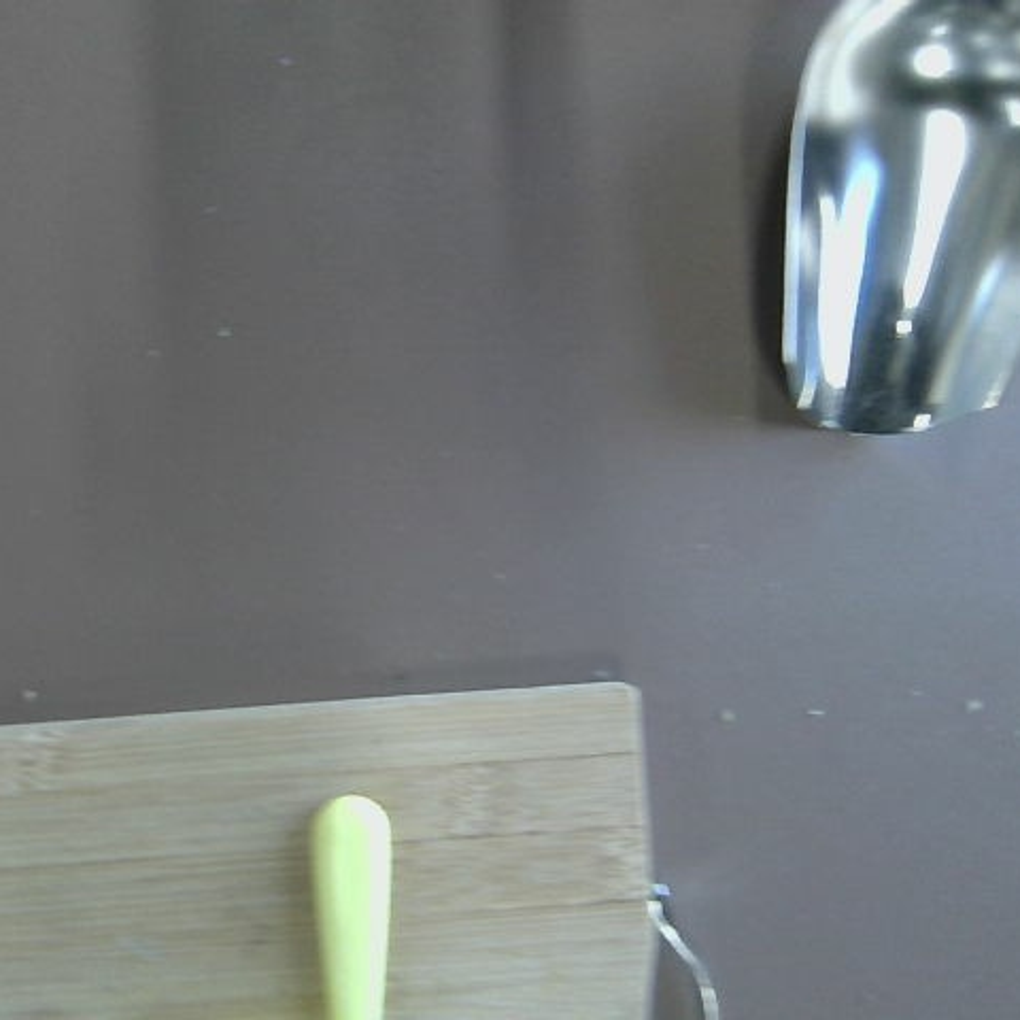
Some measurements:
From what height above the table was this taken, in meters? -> ~0.325m.
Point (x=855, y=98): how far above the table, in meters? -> ~0.028m.
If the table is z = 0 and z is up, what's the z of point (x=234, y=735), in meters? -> ~0.016m.
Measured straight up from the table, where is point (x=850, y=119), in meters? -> ~0.027m.
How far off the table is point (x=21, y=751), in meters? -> ~0.017m.
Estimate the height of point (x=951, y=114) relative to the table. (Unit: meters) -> ~0.024m.
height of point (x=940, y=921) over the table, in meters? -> ~0.000m.
